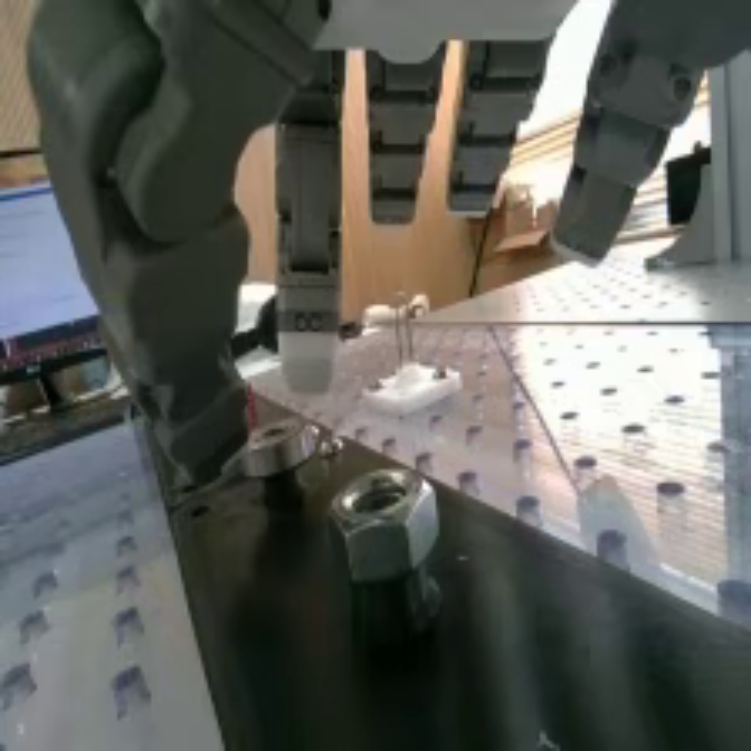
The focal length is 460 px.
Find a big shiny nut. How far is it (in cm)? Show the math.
Pixel: (387, 521)
Edges: (343, 538), (436, 510)
Span in the image = √((436 − 343)² + (538 − 510)²) = 97 px
Physical span ≈ 1.8 cm
Depth = focal length × physical span ÷ span in the image = 460 × 1.8 ÷ 97 = 8.5 cm
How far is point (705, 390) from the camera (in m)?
0.157
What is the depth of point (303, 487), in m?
0.148
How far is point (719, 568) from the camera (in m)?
0.087
